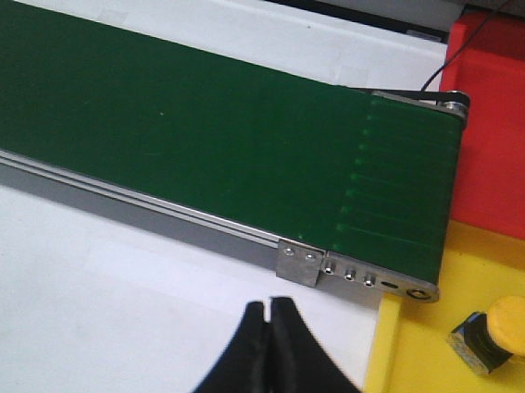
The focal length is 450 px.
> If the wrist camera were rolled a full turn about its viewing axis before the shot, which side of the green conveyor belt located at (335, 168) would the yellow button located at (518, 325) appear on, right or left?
right
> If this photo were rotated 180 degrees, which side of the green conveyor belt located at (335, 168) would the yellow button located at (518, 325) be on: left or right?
left
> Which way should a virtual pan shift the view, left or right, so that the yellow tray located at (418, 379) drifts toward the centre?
right
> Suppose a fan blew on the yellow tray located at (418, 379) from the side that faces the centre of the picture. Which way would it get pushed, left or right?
right
